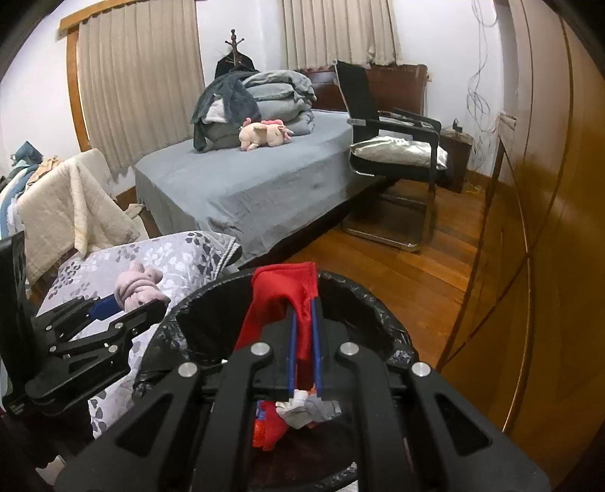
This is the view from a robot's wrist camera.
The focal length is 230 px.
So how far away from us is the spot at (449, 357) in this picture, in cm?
55.9
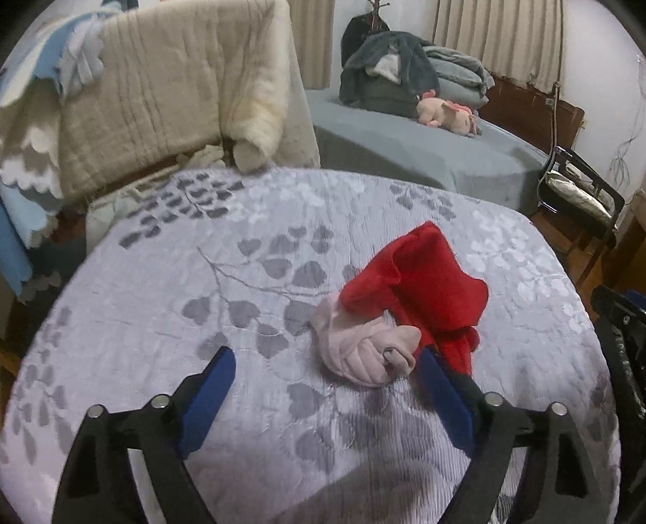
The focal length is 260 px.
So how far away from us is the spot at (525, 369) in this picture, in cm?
13.9
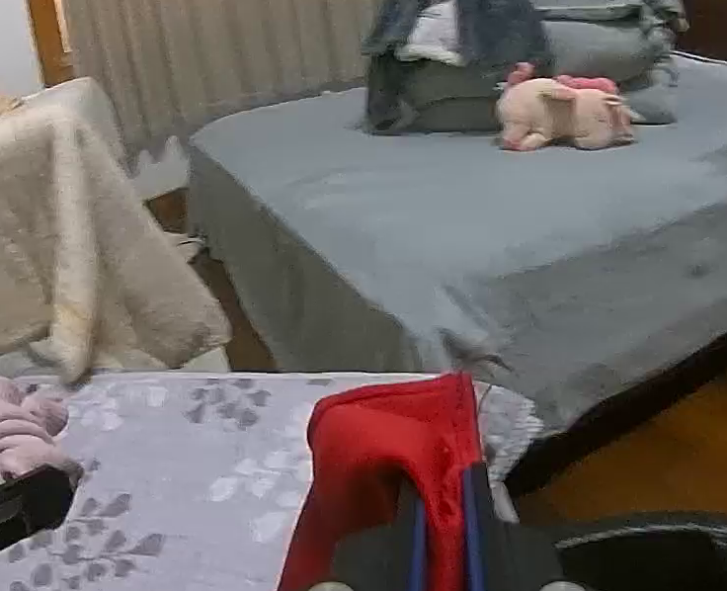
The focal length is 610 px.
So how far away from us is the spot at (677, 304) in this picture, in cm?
96.8
